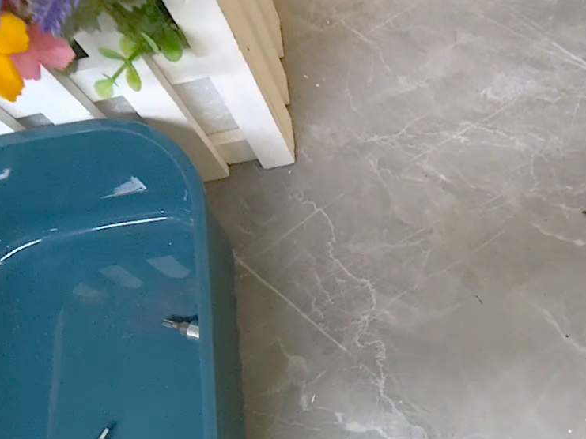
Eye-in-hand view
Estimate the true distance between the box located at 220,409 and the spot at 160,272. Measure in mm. I get 110 mm.
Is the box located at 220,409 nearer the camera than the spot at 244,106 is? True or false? True.
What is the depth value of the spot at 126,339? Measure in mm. Roughly 290 mm from the viewpoint.
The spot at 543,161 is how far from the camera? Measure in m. I'd say 0.275 m.
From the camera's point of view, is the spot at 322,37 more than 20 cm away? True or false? True.
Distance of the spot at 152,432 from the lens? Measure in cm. Somewhere near 26.8 cm.
